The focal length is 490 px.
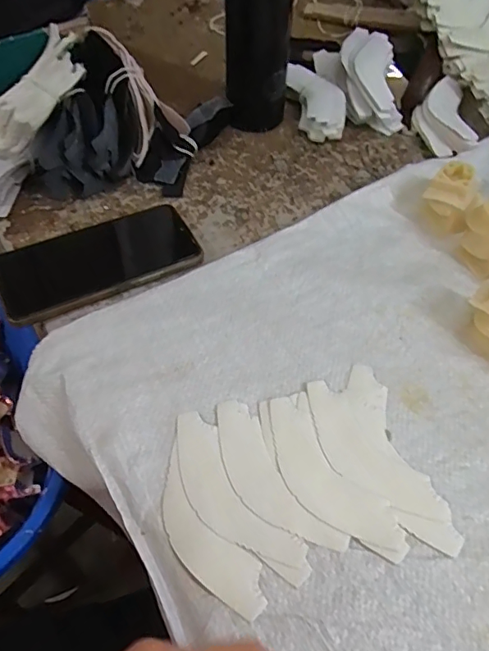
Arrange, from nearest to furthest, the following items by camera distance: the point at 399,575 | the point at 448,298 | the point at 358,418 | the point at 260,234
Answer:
the point at 399,575 → the point at 358,418 → the point at 448,298 → the point at 260,234

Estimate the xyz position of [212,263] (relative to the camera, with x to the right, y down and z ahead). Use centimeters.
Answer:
(-2.8, -5.3, 42.2)

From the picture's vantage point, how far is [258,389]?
0.355 m

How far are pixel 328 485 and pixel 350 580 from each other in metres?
0.054

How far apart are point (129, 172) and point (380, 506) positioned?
1.209 ft

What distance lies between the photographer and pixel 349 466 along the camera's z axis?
0.321 metres

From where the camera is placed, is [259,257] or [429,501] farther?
[259,257]

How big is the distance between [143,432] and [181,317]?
0.097m

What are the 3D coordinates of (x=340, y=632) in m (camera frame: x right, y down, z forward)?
(0.052, 0.168, 0.270)

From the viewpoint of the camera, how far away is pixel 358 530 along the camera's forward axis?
11.78 inches

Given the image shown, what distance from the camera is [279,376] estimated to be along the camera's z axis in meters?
0.362

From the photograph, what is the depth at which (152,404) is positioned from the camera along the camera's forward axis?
1.127 feet

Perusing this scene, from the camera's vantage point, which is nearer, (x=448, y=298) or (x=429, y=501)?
(x=429, y=501)

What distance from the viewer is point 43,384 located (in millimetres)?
358

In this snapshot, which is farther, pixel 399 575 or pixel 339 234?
pixel 339 234

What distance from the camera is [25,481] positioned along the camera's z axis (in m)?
0.468

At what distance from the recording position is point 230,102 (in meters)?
0.525

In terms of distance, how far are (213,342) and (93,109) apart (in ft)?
0.860

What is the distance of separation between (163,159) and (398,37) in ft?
1.283

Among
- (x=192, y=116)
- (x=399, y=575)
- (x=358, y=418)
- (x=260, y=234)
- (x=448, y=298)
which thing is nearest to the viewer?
(x=399, y=575)

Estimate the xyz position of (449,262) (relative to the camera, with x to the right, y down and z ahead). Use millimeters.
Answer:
(178, -55, 431)

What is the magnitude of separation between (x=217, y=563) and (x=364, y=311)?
0.712 ft

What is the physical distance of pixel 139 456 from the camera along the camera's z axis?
0.323 m
